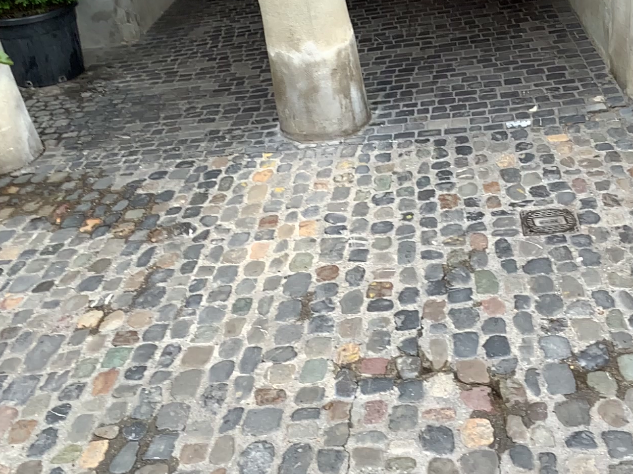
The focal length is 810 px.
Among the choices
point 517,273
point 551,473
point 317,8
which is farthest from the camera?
point 317,8

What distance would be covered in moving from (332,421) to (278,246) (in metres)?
1.02

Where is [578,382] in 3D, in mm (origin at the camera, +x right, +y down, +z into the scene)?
(719, 402, 2181)

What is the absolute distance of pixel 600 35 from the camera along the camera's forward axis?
165 inches

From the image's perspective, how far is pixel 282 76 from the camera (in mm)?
3817

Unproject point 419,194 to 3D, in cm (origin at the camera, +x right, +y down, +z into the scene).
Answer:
(42, -17, 327)

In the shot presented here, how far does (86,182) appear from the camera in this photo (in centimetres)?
393

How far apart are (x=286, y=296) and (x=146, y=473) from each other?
853mm

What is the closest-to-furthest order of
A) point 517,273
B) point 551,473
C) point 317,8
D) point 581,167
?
point 551,473
point 517,273
point 581,167
point 317,8

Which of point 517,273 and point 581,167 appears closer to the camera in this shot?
point 517,273

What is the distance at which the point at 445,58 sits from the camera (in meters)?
4.52

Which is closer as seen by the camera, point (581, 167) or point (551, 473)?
point (551, 473)

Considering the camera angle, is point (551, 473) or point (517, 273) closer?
point (551, 473)

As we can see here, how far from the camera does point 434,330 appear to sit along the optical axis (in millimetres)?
2498

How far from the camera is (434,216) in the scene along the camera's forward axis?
3.10 metres

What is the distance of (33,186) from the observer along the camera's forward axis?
3.99m

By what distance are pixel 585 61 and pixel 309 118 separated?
60.0 inches

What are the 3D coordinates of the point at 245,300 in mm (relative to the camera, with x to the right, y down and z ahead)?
(-248, 220, 2833)

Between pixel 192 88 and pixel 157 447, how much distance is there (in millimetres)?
3009

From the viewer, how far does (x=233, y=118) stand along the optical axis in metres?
4.32

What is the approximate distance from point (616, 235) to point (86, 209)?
2259 mm

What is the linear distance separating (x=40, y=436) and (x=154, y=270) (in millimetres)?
900

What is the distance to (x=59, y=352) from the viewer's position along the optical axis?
8.92 feet
